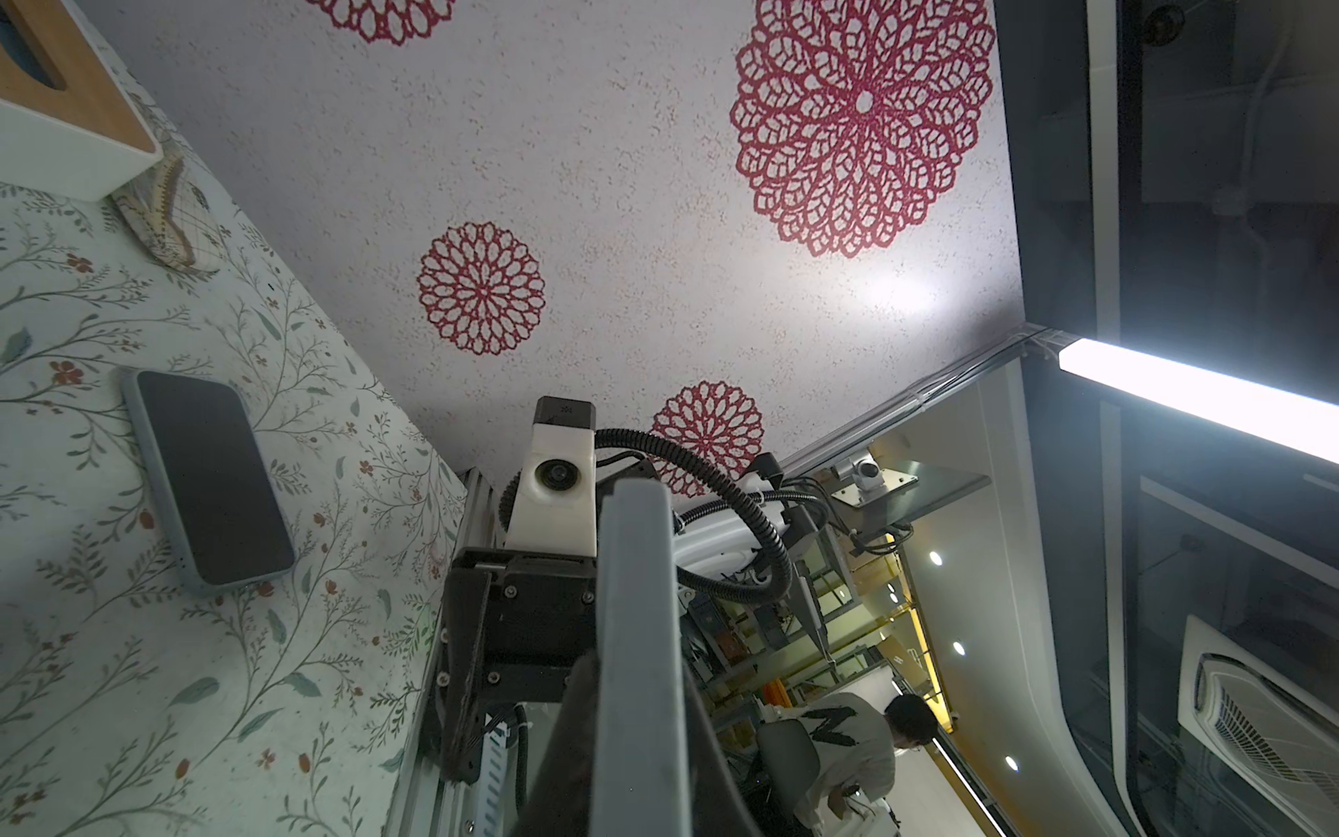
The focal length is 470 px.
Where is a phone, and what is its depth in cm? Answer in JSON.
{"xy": [220, 515], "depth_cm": 31.3}
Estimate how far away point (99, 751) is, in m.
0.215
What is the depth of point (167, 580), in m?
0.275
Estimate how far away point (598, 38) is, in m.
0.570
